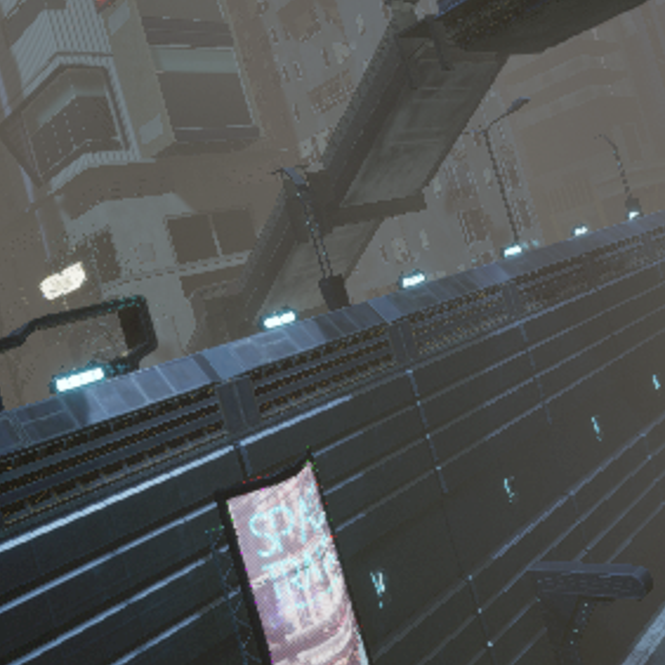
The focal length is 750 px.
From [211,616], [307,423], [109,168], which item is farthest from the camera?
[109,168]

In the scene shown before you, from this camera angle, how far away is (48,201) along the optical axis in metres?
41.5

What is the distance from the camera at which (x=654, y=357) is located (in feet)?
105

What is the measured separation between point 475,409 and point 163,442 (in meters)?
10.3

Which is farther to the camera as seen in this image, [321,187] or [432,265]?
[432,265]

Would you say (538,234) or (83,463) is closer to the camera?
(83,463)

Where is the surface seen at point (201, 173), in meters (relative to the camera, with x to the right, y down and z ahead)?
(-7.15, -8.96, 41.58)

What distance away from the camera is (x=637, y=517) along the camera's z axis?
2813 centimetres

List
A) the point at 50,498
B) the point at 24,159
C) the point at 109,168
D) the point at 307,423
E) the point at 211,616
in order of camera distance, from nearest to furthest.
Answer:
the point at 50,498
the point at 211,616
the point at 307,423
the point at 109,168
the point at 24,159

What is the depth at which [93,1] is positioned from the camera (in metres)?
38.9

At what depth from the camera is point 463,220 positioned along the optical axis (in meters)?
47.1

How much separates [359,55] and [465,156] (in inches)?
395

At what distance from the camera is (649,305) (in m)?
32.0

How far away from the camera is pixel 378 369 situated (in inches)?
830

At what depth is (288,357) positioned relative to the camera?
19194 millimetres

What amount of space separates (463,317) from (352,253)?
26.5ft

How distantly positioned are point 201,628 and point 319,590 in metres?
3.30

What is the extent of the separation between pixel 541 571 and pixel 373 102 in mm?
15219

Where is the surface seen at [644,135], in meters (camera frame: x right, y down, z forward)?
(31.07, -19.67, 71.75)

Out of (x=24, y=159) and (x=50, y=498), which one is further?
(x=24, y=159)

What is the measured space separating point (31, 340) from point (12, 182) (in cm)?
951

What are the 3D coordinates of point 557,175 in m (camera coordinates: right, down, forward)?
(21.69, -15.21, 70.15)

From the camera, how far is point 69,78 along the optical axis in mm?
37953
